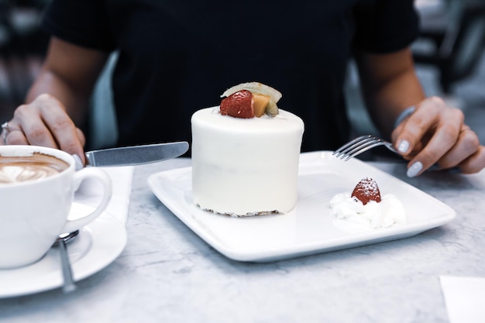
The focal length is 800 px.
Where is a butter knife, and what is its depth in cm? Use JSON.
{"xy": [135, 154], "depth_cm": 66.9}
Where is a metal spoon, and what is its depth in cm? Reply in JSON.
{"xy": [65, 260], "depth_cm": 49.8}
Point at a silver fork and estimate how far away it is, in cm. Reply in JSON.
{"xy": [361, 146], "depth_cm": 68.0}
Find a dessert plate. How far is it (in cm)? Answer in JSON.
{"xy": [304, 217], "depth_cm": 60.3}
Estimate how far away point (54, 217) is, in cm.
50.7
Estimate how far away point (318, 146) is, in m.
0.892
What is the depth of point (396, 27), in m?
0.888
